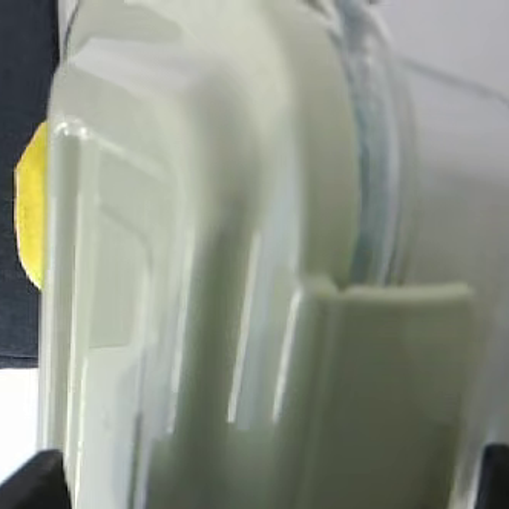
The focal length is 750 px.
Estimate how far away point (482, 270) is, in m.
0.13
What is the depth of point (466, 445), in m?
0.13
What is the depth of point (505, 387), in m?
0.13
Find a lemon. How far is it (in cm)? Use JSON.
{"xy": [28, 223], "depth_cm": 25.8}
